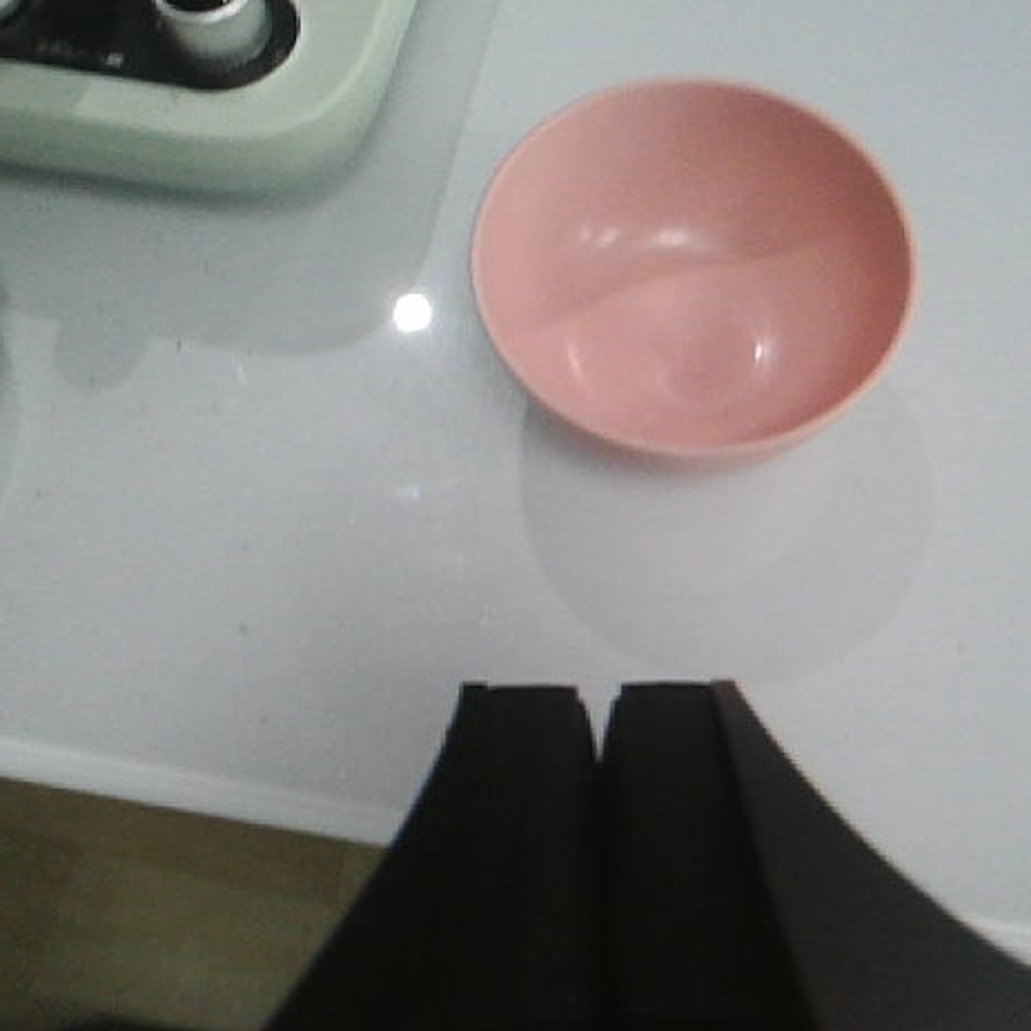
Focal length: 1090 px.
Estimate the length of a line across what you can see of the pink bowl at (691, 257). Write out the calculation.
Physical size ≈ 13.5 cm
Opposite edges: (473, 268), (911, 268)
Apparent size = 911 - 473 = 438 px
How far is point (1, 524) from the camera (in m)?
0.359
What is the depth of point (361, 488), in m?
0.367
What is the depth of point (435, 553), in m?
0.357
